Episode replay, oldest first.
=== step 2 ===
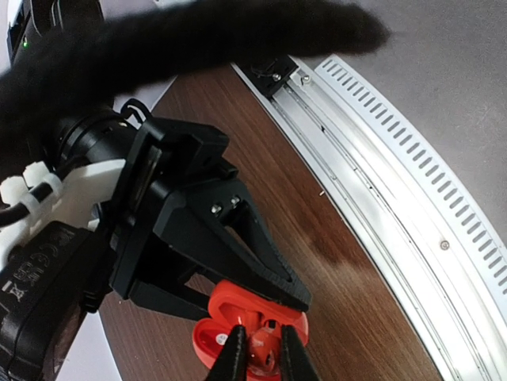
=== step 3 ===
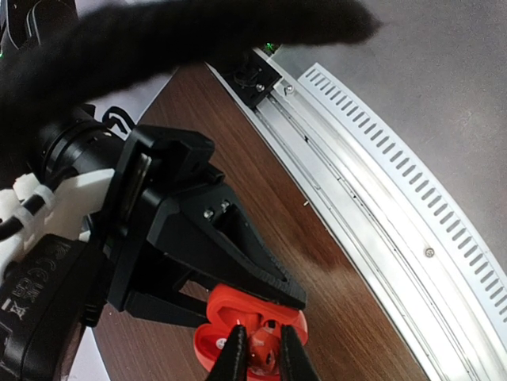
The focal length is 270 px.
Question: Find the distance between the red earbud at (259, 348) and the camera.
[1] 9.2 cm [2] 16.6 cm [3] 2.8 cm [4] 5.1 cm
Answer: [1] 9.2 cm

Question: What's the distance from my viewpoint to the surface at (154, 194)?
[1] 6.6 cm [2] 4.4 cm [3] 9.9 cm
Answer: [3] 9.9 cm

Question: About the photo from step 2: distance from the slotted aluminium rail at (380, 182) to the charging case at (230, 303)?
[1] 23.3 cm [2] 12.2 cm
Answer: [1] 23.3 cm

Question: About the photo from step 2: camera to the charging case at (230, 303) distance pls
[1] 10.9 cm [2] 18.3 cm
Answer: [1] 10.9 cm

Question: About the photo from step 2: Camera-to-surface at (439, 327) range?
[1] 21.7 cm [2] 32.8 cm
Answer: [1] 21.7 cm

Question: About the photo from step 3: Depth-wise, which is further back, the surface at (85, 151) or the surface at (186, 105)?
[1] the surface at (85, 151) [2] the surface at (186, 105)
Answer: [2] the surface at (186, 105)

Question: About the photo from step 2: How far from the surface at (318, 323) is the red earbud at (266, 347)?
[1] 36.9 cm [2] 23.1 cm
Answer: [2] 23.1 cm

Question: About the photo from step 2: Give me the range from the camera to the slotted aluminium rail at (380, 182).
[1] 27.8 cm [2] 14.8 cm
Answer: [1] 27.8 cm

